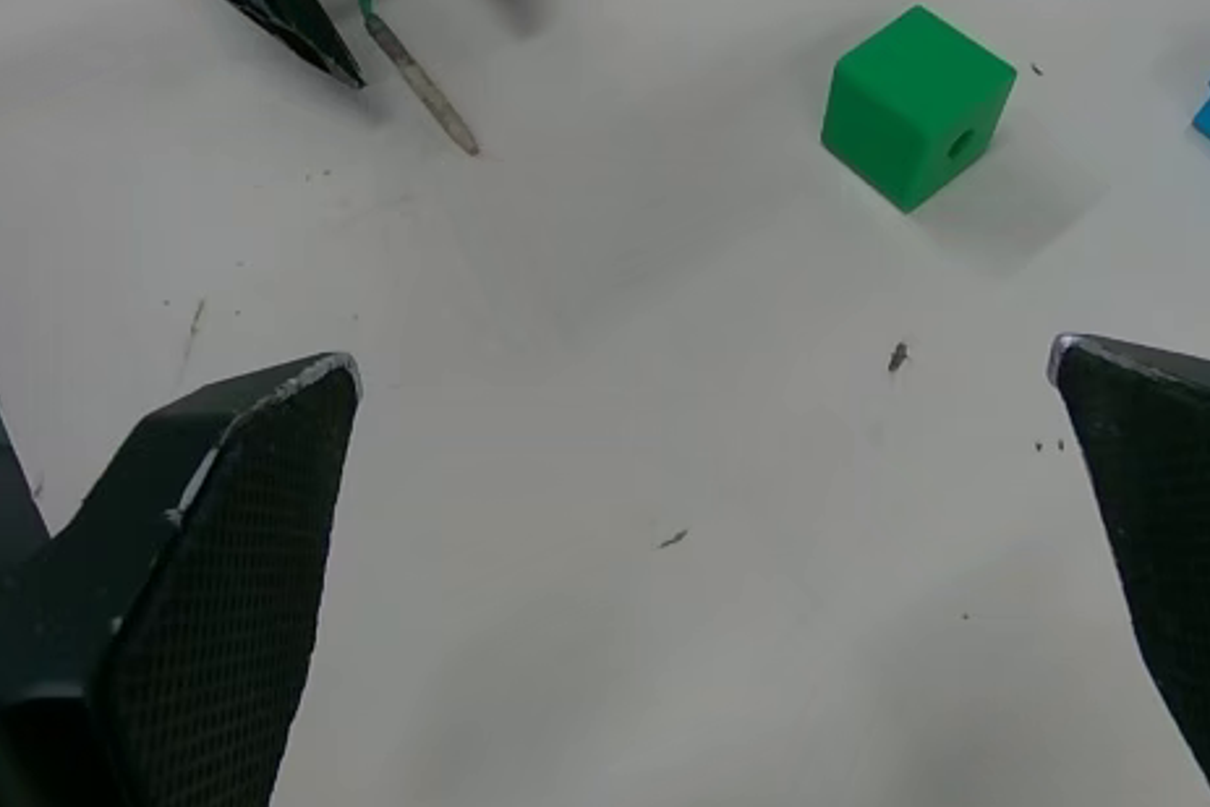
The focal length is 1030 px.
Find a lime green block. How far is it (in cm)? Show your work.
Location: (918, 95)
Edges: (860, 173), (966, 37)
Apparent size = sqrt((966 - 860)**2 + (173 - 37)**2) = 172 px
Actual size ~ 3.8 cm
Depth = focal length * actual size / apparent size = 1030 * 3.8 / 172 = 22.8 cm
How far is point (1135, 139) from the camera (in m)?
0.247
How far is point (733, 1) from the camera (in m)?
0.277
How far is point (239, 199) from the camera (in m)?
0.246
